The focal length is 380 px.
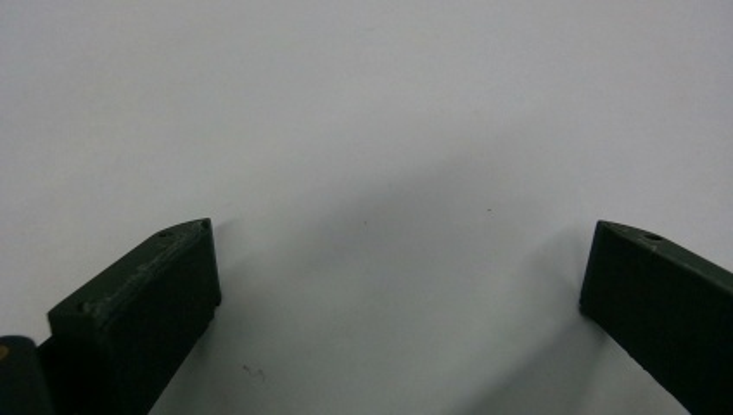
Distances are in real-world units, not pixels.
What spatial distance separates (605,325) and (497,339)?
0.086 feet

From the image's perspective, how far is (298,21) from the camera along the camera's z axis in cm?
14.8

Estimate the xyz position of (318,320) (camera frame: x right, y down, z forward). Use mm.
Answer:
(-12, 29, 98)

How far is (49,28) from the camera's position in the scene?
0.149m

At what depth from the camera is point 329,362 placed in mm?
93

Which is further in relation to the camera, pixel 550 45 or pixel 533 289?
pixel 550 45

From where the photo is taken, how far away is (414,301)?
0.325 ft

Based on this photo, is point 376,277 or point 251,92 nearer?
point 376,277

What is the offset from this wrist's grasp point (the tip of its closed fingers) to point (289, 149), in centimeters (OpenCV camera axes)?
(-3.4, -2.6, 0.8)

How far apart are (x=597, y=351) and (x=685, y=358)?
0.112 ft

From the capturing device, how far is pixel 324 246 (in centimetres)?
10.6

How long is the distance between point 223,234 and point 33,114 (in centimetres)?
8.8

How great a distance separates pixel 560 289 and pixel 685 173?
0.058 metres

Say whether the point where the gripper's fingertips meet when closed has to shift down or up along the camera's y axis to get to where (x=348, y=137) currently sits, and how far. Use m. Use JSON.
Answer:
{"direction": "up", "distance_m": 0.030}

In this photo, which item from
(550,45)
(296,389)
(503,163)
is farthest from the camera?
(550,45)

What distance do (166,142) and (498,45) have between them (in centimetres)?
12.3

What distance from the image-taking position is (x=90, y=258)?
4.21 inches

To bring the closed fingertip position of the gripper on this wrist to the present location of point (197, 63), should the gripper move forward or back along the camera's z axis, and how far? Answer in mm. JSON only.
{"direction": "forward", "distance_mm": 26}

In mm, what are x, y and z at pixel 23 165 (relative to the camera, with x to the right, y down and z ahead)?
(-112, -14, 121)

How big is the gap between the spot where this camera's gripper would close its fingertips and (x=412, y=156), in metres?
0.025

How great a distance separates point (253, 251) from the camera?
10.6cm

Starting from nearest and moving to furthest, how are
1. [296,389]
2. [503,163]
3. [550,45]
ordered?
[296,389]
[503,163]
[550,45]

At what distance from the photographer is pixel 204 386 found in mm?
81

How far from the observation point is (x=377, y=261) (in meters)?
0.104

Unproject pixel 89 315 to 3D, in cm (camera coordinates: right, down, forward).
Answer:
(-4.0, 1.5, 5.3)

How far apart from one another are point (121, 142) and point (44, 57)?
0.058 meters
